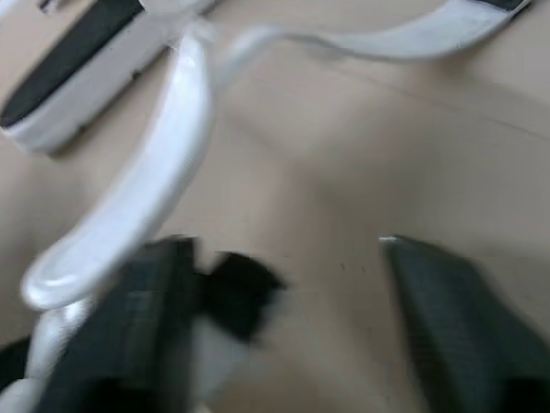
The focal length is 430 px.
* **greater camera distance (pixel (304, 218), pixel (120, 11)):** Pixel (120, 11)
* **d_depth(pixel (66, 82), pixel (371, 117)):** 0.075 metres
* **pixel (518, 35) observed depth:** 0.146 metres
* **3D dist pixel (66, 82) to pixel (515, 56):** 0.216 metres
* **depth order pixel (78, 336) vs pixel (515, 56) - farther:** Pixel (515, 56)
* **pixel (371, 117) to pixel (120, 11) straight line:** 0.171 metres
